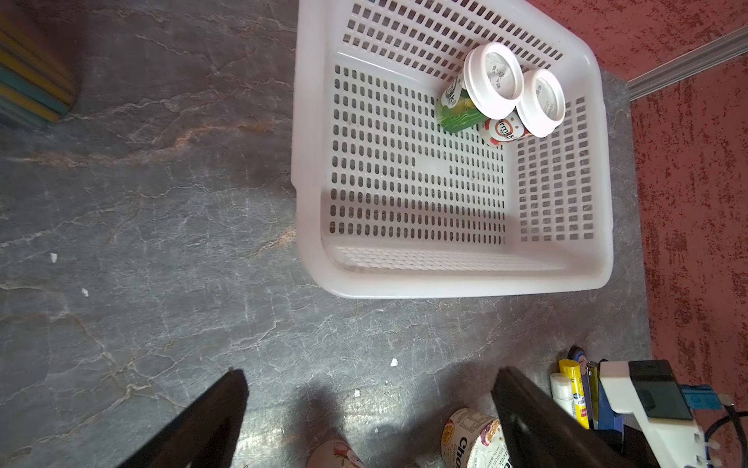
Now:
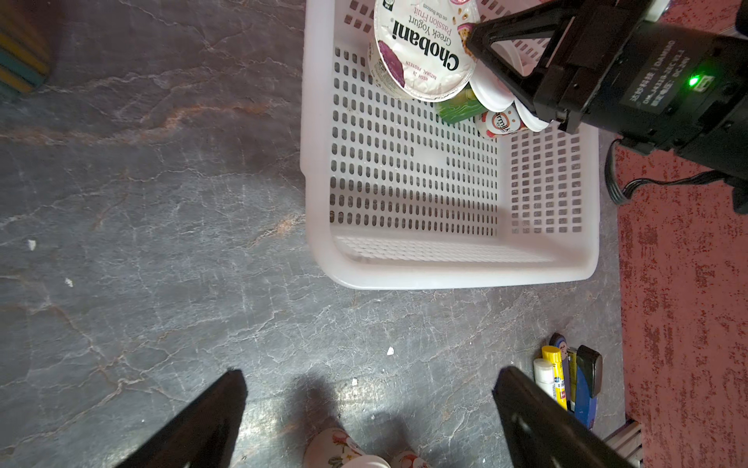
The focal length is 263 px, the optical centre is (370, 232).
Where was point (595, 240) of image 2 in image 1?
[609, 246]
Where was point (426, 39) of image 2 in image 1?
moved
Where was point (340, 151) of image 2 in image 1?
[340, 163]
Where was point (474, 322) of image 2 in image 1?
[483, 333]
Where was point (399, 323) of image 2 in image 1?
[402, 334]
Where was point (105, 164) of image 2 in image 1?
[120, 183]
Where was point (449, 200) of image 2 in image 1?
[453, 209]
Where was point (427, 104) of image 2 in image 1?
[428, 115]
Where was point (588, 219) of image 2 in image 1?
[600, 225]
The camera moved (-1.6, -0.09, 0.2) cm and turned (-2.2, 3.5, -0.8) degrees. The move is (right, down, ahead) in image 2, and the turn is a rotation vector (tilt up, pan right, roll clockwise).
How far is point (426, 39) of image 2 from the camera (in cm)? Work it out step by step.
In image 1: it moved, so can't triangulate
Depth by eye ≈ 23.7 cm
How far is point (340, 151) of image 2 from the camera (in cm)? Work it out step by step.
In image 1: (340, 163)
Lens distortion: small
Corrected for the turn = (340, 163) rotated by (2.2, -3.5, 0.8) degrees = (324, 151)
Shift in x = 324 - 340 = -16 px
Pixels from centre = 324 - 370 = -46 px
Depth = (focal length * move right - pixels from centre * move ahead) / shift = (263 * (-1.6) - (-46) * 0.2) / (-16) = (-420.8 - (-9.2)) / (-16) = -411.6 / (-16) = 25.7 cm
